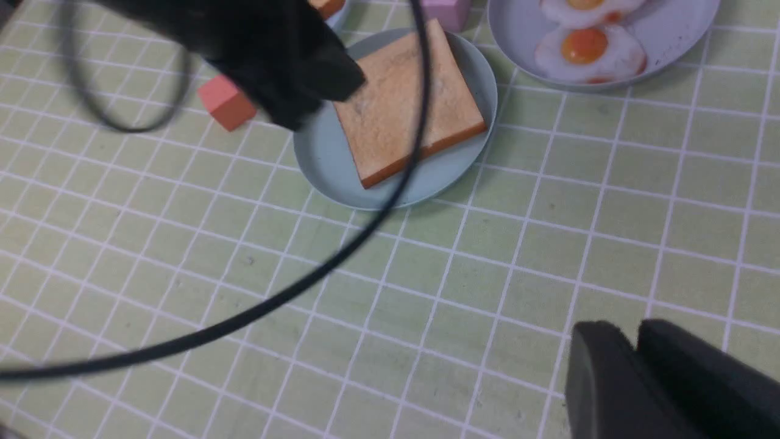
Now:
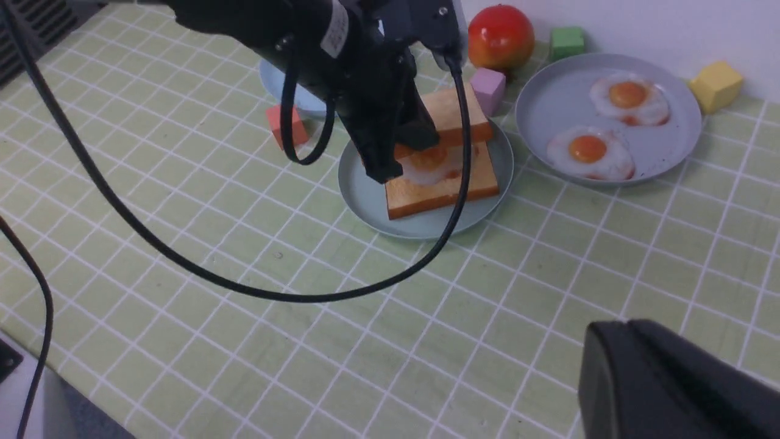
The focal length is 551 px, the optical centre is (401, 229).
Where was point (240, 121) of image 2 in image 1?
[175, 111]
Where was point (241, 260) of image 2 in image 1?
[208, 276]
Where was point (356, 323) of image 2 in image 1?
[350, 324]
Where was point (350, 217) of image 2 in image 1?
[319, 197]
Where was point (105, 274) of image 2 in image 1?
[70, 324]
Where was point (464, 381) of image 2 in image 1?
[488, 369]
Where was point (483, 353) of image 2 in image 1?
[504, 329]
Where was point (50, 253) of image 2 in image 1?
[9, 314]
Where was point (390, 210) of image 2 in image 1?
[362, 178]
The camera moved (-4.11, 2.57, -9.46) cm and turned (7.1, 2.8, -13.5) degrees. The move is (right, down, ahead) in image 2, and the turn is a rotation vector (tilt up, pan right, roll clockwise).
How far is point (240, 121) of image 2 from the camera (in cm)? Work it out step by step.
In image 1: (175, 111)
Lens distortion: small
With the camera's turn undone = (175, 111) rotated by (-7.1, -2.8, 13.5) degrees = (175, 127)
Parallax in x = 175 - 240 = -65 px
Pixels from centre = 175 - 401 = -226 px
Depth = (focal length * move right - pixels from centre * move ahead) / parallax = (551 * (-4.11) - (-226) * (-9.46)) / (-65) = (-2264.61 - 2137.96) / (-65) = -4402.57 / (-65) = 67.7 cm
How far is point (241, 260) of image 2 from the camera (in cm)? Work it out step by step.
In image 1: (208, 276)
Lens distortion: small
With the camera's turn undone = (208, 276) rotated by (-7.1, -2.8, 13.5) degrees = (161, 295)
Parallax in x = 161 - 241 = -80 px
Pixels from centre = 161 - 401 = -240 px
Depth = (focal length * move right - pixels from centre * move ahead) / parallax = (551 * (-4.11) - (-240) * (-9.46)) / (-80) = (-2264.61 - 2270.4) / (-80) = -4535.01 / (-80) = 56.7 cm
